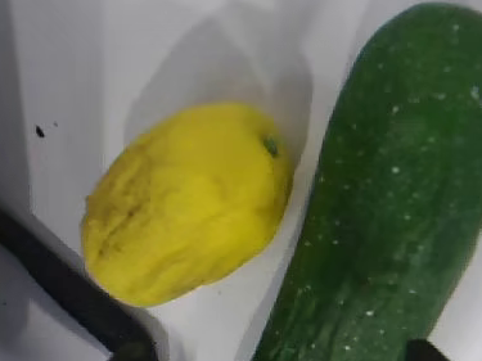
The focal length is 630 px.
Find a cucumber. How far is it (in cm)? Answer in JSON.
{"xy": [420, 129], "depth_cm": 16.3}
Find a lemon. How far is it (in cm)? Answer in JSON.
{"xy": [189, 203], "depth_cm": 19.5}
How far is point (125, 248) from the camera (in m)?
0.210
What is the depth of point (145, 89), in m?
0.233
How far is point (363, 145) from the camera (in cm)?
17.1
